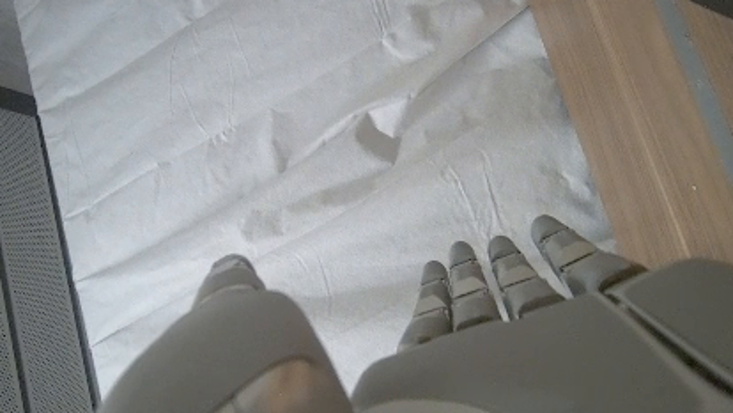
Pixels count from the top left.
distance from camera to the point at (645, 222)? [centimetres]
37.2 centimetres
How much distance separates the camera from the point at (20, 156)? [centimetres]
139.3 centimetres
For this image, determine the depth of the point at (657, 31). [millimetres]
263 millimetres
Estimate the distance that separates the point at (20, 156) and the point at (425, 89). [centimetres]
153.9 centimetres
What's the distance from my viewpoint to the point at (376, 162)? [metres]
0.569 metres
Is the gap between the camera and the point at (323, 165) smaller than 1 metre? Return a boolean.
true
